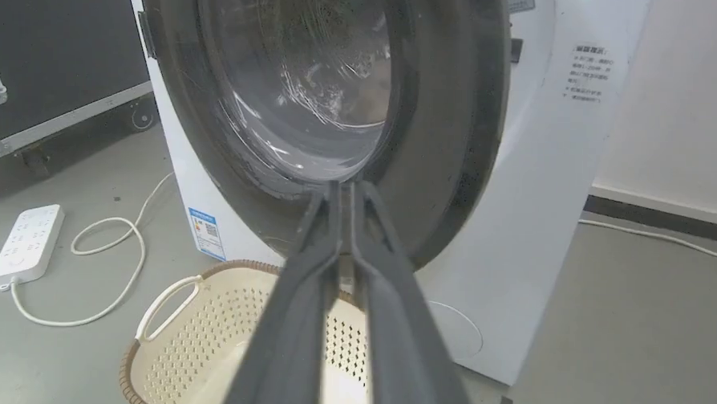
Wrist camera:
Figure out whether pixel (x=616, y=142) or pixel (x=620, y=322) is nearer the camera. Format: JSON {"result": "pixel (x=620, y=322)"}
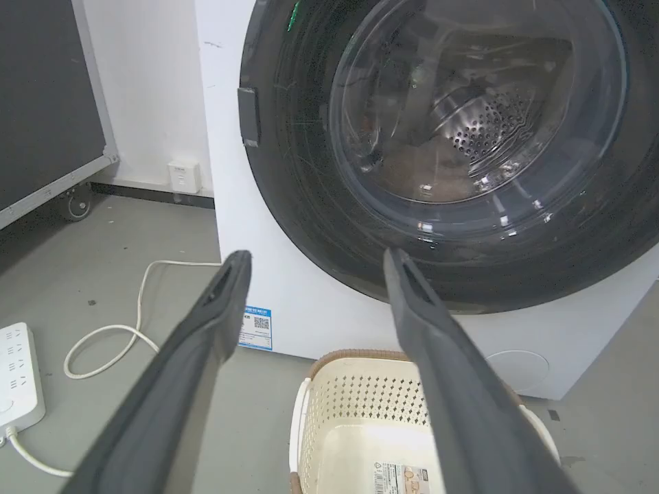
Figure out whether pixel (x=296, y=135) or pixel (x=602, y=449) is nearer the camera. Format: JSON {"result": "pixel (x=296, y=135)"}
